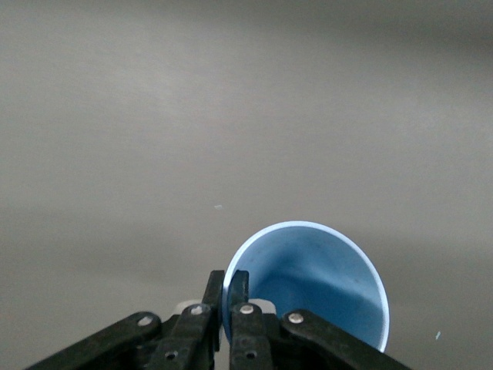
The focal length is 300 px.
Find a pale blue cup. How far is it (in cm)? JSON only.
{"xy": [302, 264], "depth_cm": 19.2}
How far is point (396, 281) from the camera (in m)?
0.476
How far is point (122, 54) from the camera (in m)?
0.448
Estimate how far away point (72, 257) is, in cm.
48.9
